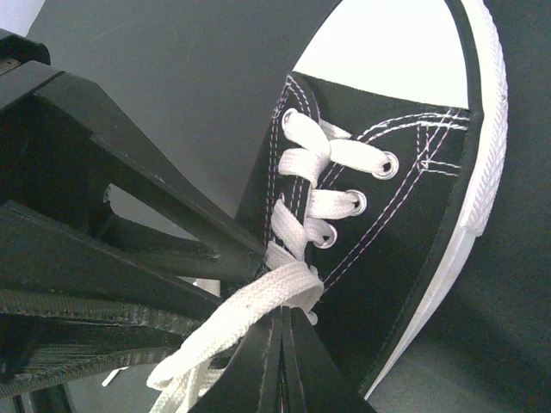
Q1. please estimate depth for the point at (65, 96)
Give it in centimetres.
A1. 9

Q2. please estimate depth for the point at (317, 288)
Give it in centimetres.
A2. 10

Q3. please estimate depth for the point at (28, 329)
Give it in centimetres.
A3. 9

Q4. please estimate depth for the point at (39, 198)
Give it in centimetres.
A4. 10

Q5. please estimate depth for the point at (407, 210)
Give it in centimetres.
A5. 11

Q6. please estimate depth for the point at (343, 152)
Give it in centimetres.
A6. 12

